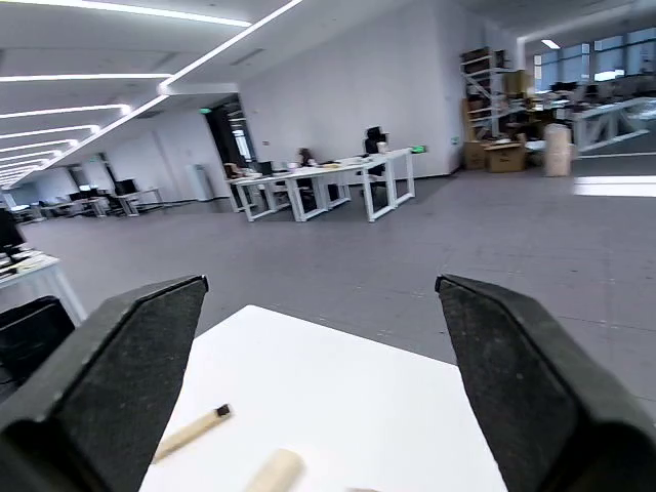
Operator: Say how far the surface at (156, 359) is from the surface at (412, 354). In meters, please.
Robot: roughly 0.509 meters
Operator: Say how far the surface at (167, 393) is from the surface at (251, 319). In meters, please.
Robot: roughly 0.700 meters
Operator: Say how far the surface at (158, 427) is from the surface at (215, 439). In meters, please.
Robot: roughly 0.463 meters
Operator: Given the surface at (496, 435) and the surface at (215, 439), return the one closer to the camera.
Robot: The surface at (496, 435), it seems.
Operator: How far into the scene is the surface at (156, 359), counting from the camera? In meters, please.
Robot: About 0.074 meters.
